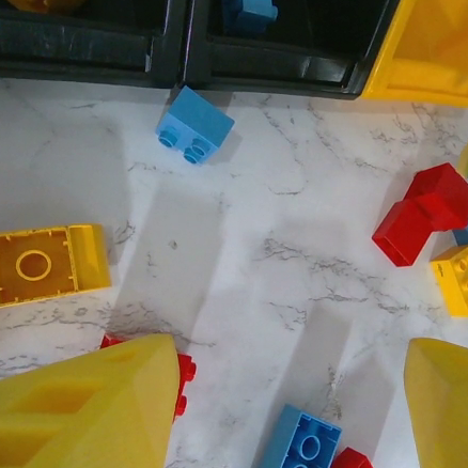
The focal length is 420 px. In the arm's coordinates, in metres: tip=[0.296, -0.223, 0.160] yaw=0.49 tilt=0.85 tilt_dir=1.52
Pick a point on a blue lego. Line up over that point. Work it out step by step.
Blue lego: pixel (296, 449)
Spot straight below the gripper: (153, 325)
Offset right in the image ≈ 0.076 m
Offset up in the image ≈ -0.066 m
Image right, in the arm's axes = (cos(yaw), sin(yaw)) = (cos(0.49), sin(0.49)) = (0.882, 0.471)
Image up, in the arm's axes = (-sin(yaw), cos(yaw)) = (-0.471, 0.882)
Move = offset right × image right + offset up × image up = 0.076 × (0.882, 0.471) + (-0.066) × (-0.471, 0.882) = (0.098, -0.022) m
Goal = tip + move = (0.296, -0.223) + (0.098, -0.022) = (0.394, -0.245) m
Distance to move = √(0.098² + (-0.022)²) = 0.100 m
Lined up before moving (within 0.02 m)? 0.100 ≥ 0.02, so no
